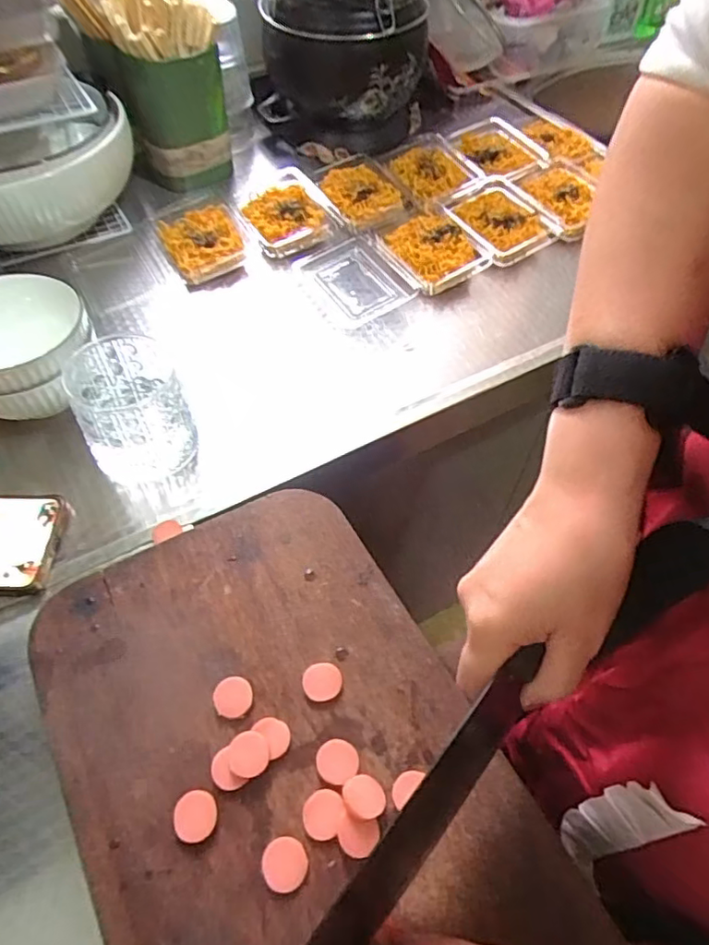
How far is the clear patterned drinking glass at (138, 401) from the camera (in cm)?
45.1
